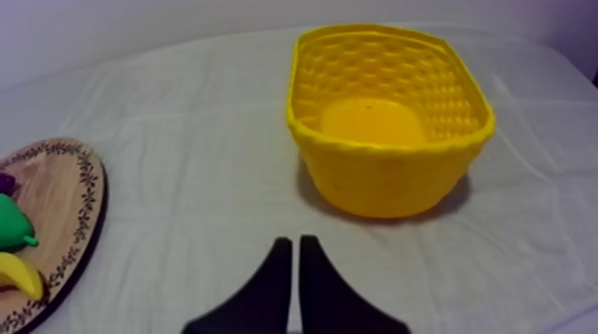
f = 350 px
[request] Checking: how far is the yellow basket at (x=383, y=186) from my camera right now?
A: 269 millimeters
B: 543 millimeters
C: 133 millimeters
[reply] A: 269 millimeters
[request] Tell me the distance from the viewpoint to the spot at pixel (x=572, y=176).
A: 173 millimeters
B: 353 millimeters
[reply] B: 353 millimeters
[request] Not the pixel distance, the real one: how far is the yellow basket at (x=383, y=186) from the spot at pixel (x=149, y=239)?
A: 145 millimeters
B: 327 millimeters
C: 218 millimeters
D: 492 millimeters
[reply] C: 218 millimeters
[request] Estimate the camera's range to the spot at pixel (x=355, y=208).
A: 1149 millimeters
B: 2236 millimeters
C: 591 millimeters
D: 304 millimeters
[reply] D: 304 millimeters
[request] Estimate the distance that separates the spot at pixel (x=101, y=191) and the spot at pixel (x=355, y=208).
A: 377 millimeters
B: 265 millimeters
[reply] B: 265 millimeters
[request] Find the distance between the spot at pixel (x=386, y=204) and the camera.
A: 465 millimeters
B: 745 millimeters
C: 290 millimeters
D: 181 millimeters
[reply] C: 290 millimeters
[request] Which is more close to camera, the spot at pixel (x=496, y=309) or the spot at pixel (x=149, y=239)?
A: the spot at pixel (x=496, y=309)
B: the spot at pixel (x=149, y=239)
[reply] A: the spot at pixel (x=496, y=309)
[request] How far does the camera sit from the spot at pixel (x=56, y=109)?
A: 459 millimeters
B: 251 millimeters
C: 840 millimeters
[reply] A: 459 millimeters
